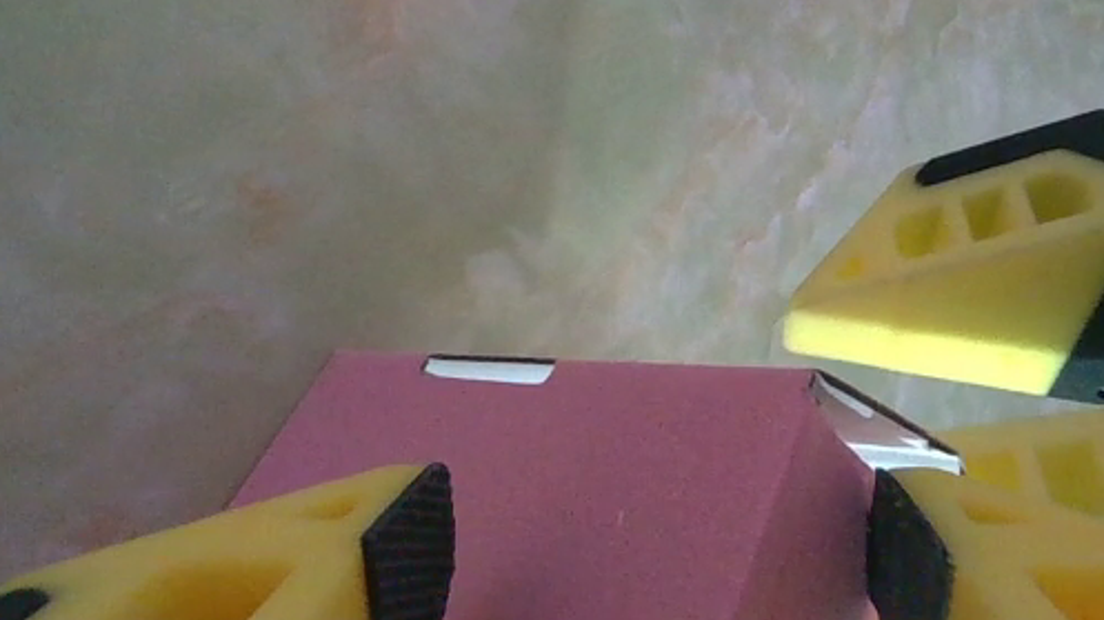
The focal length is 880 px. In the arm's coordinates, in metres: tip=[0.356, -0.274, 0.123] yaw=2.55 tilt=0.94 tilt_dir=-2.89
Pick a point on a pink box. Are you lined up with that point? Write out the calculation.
Pink box: at (658, 516)
Going straight down, the gripper lands at: (656, 454)
Gap right in the image ≈ -0.002 m
Gap up in the image ≈ -0.005 m
Image right, in the arm's axes = (cos(yaw), sin(yaw)) = (cos(2.55), sin(2.55)) = (-0.830, 0.558)
Image up, in the arm's axes = (-sin(yaw), cos(yaw)) = (-0.558, -0.830)
Move = gap right * image right + gap up * image up = -0.002 * (-0.830, 0.558) + (-0.005) * (-0.558, -0.830) = (0.004, 0.003) m
New position = tip + move = (0.356, -0.274) + (0.004, 0.003) = (0.360, -0.271) m
Length of the move = sqrt(0.004^2 + 0.003^2) = 0.005 m
Lined up (within 0.02 m)? 0.005 < 0.02, so yes
